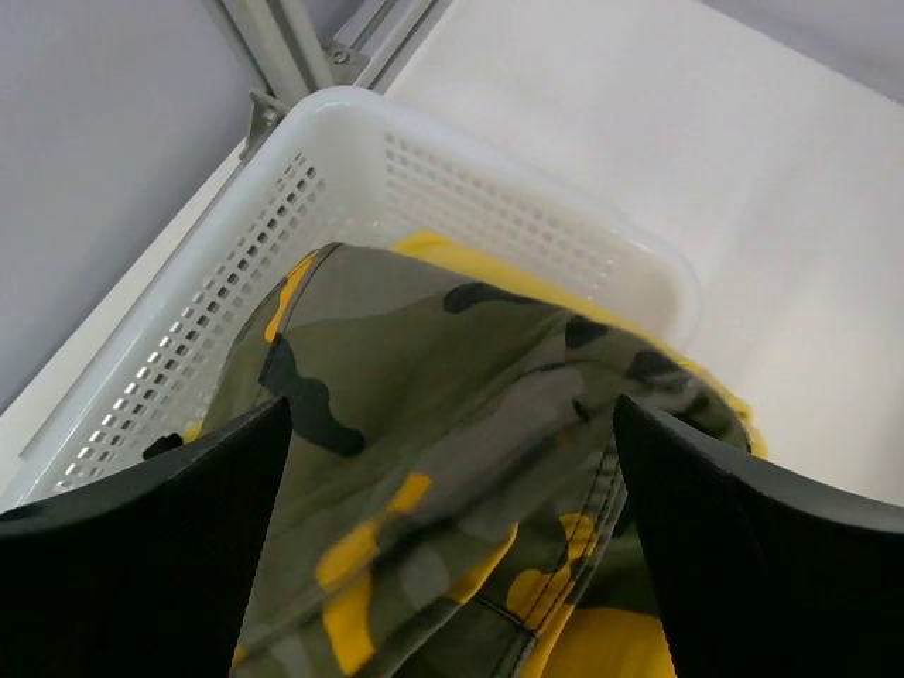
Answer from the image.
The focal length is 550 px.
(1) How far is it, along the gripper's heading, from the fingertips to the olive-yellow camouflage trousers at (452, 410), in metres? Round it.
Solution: 0.06 metres.
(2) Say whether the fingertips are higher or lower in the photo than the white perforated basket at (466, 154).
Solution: Lower.
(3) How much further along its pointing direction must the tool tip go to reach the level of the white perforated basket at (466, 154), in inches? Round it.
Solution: 8 inches.
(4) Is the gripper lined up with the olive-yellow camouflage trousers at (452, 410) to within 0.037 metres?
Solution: No.
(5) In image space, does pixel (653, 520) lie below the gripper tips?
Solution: Yes.
